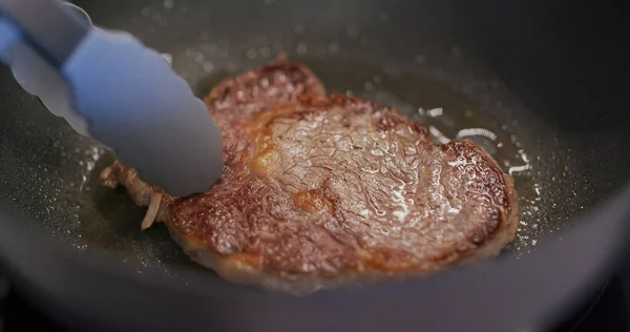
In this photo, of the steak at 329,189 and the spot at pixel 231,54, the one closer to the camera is the steak at 329,189.
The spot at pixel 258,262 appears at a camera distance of 46.0 centimeters.
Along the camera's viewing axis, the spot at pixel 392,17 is 64.2 centimeters out.
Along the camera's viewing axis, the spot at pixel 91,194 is 53.8 centimeters out.
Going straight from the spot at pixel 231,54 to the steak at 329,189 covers 18.0 centimeters.
